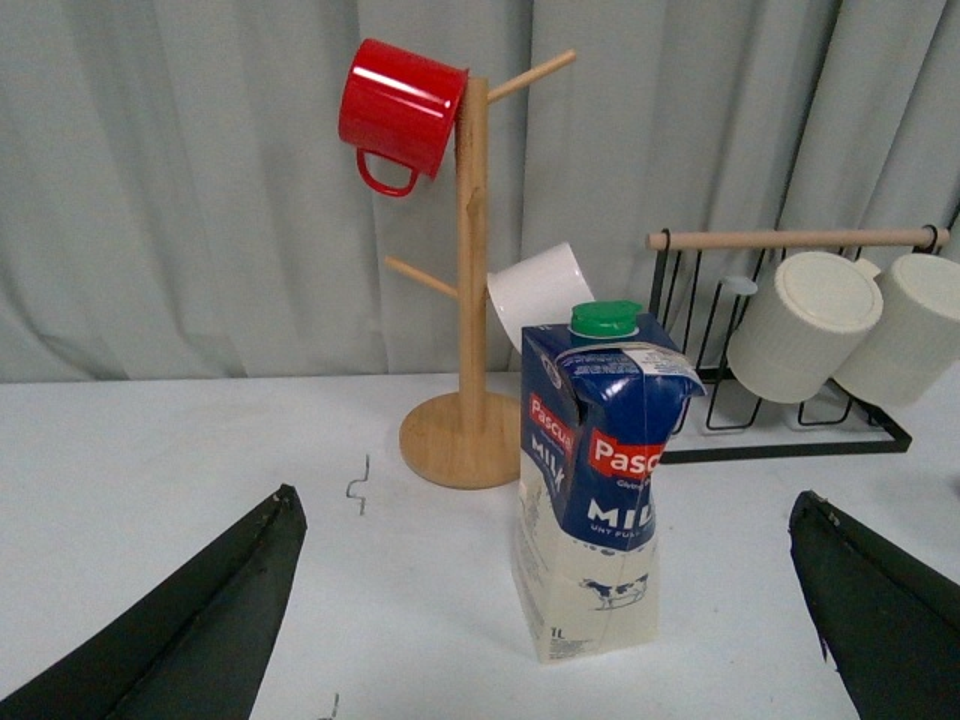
Query: How much more forward travel do the fingers need to be level with the cup seen at x=401, y=96?
A. 22.1 cm B. 31.3 cm C. 15.6 cm D. 44.3 cm
Result: B.
Query: Identify whether the small white mug seen at x=537, y=291 is left or right of the gripper in the image.
A. right B. left
Result: A.
Query: Is the gripper going to be short of the small white mug seen at x=537, y=291 even after moving 80 cm in the direction it points?
A. Yes B. No
Result: B.
Query: how far left or right do the fingers have to go to be in line with the cup seen at x=401, y=96
A. left: 5.5 cm B. right: 5.5 cm
Result: A.
Query: Is the gap between the fingertips and the carton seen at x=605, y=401 smaller than 7 cm?
A. No B. Yes
Result: A.
Query: Fingertips to the round green cap, what's the distance?
A. 31.8 cm B. 10.3 cm C. 18.1 cm D. 5.9 cm
Result: C.
